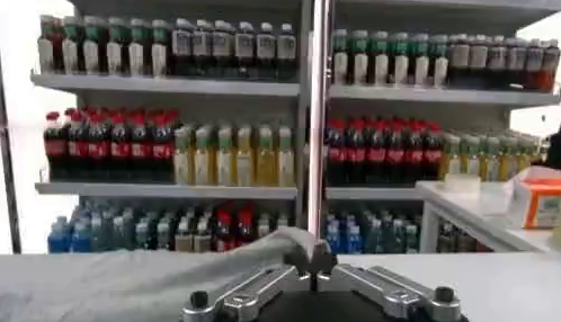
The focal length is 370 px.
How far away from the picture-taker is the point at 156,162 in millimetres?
1338

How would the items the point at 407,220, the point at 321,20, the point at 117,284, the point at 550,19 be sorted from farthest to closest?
the point at 550,19, the point at 407,220, the point at 321,20, the point at 117,284

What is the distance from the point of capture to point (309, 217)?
4.074ft

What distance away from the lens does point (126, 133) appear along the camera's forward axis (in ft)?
4.328

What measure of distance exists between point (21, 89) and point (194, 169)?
1.206 meters

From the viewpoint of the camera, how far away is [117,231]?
1.333 meters

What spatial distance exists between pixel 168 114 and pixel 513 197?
1.170 metres

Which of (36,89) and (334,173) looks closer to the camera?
(334,173)

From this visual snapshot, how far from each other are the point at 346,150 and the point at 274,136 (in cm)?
26.5

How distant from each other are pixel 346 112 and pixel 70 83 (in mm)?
1036

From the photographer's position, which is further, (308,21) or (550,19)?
(550,19)

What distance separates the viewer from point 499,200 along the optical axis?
0.953 meters

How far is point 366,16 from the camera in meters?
1.540

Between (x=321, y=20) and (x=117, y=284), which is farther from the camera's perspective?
(x=321, y=20)

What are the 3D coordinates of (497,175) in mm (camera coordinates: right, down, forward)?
(817, 52, 1354)

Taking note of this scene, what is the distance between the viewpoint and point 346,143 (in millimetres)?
1351

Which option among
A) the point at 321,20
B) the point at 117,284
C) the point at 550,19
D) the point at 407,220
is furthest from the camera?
the point at 550,19

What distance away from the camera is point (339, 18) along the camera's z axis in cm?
153.9

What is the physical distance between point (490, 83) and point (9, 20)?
7.146 feet

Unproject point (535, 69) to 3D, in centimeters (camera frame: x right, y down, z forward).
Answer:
(94.8, -34.1, 134.1)

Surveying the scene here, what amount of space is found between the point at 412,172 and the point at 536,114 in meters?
0.782

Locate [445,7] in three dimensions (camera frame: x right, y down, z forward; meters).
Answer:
(0.622, -0.578, 1.394)

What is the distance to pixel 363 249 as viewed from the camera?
4.504 ft
